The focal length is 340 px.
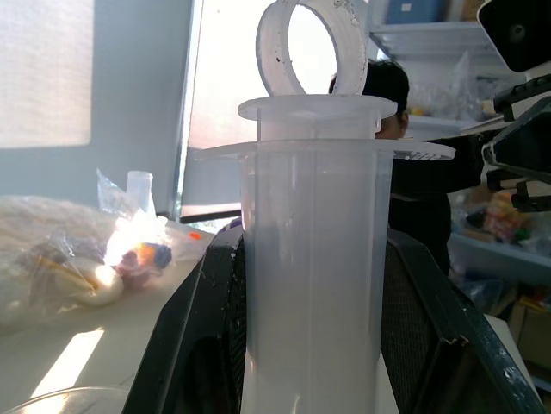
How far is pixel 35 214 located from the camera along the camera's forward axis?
49.4 centimetres

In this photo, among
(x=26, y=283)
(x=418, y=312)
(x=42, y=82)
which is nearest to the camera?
(x=418, y=312)

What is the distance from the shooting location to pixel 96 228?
1.611ft

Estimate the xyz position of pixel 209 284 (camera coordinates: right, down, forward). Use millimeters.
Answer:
(-13, 15, 69)

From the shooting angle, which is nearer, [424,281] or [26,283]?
[424,281]

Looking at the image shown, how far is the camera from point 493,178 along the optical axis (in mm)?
166

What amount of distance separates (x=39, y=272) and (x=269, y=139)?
16.84 inches

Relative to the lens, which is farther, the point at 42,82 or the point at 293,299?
the point at 42,82

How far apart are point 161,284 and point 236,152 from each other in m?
0.50

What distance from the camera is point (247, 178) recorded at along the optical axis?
0.270 feet

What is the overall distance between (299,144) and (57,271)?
1.452 ft

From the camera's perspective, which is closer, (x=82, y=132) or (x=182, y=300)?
(x=182, y=300)

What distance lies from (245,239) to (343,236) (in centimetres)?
2.5

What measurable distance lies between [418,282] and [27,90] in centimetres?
88.6

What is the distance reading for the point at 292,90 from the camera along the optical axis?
8.0 centimetres

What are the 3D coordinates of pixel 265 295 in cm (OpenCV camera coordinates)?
(-0.2, 2.1, 8.3)

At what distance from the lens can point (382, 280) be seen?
0.08 meters

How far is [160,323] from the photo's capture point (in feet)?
0.21

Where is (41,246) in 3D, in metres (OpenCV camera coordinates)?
(-0.286, 0.047, 0.416)

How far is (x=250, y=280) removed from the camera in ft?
0.28

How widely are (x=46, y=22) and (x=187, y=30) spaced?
41.0cm

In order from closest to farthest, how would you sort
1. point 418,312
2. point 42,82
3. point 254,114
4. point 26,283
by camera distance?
point 418,312
point 254,114
point 26,283
point 42,82

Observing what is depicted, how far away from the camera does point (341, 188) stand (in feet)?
0.24
